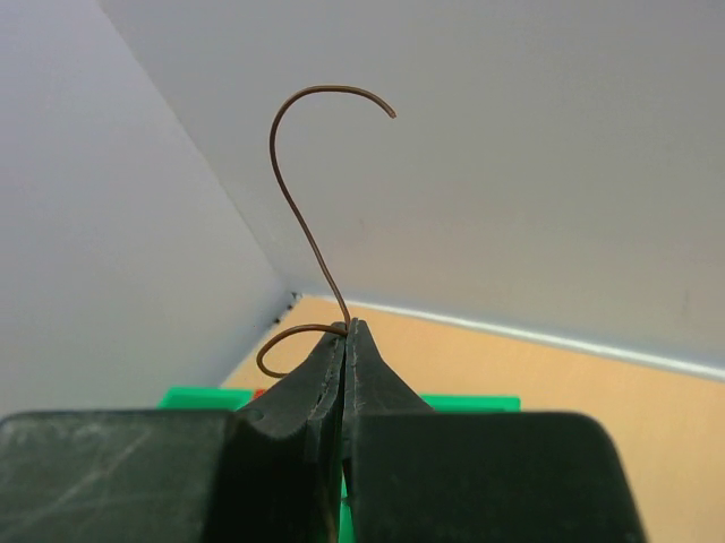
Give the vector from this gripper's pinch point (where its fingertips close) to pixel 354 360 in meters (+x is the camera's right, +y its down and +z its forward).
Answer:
(0.003, 0.001, -0.043)

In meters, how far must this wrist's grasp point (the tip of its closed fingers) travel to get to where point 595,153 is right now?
0.234

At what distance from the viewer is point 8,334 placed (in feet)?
1.424

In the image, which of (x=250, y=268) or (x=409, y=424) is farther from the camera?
(x=250, y=268)

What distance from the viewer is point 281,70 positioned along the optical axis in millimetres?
390

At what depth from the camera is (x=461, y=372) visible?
1.480 feet

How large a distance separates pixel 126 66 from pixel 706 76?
0.526 meters

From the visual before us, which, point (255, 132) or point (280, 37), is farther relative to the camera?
point (255, 132)

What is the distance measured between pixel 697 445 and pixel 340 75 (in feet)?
1.275

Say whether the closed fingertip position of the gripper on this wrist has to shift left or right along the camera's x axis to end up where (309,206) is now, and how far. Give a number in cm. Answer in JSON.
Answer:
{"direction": "left", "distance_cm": 5.8}

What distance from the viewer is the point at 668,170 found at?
274mm

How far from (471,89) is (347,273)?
0.307 m

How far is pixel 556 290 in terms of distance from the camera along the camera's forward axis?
396 millimetres

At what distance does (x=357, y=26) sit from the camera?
1.053 ft

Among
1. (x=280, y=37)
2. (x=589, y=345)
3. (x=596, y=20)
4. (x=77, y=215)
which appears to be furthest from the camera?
(x=77, y=215)

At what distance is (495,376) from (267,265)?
37.3 centimetres

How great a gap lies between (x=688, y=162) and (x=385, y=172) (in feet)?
0.750

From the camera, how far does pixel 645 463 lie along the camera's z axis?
0.325 m

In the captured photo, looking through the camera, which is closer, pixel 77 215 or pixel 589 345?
pixel 589 345

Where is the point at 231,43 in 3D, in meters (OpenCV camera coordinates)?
(-0.120, -0.209, 0.401)

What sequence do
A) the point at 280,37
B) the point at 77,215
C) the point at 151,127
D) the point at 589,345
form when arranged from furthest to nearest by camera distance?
the point at 151,127 → the point at 77,215 → the point at 589,345 → the point at 280,37

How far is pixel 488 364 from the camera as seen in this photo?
1.463ft

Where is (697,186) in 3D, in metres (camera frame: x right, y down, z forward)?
(0.204, -0.054, 0.272)

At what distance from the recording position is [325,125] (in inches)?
16.05

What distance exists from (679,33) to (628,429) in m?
0.278

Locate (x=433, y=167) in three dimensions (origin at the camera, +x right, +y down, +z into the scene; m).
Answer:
(0.057, -0.090, 0.375)

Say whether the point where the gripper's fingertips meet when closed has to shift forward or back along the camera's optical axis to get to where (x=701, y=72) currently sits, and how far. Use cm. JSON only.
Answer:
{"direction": "forward", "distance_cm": 8.3}
